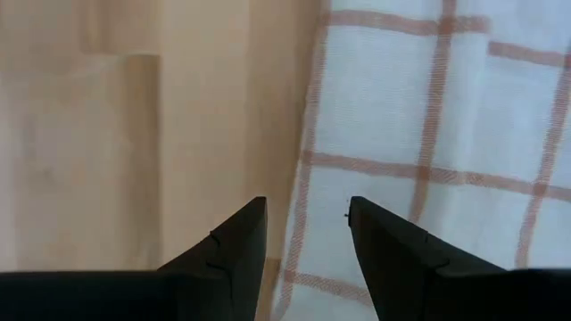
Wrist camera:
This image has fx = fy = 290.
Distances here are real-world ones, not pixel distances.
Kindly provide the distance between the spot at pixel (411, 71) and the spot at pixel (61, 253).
It comes to 8.8 inches.

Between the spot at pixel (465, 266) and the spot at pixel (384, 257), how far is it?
Close to 0.8 inches.

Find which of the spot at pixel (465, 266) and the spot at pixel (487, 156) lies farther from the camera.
The spot at pixel (487, 156) is farther.

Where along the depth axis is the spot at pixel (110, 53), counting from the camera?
It's roughly 6.1 inches from the lens.

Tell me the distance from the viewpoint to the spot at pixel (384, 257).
Depth: 3.0 inches.

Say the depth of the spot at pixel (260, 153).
About 6.3 inches from the camera.

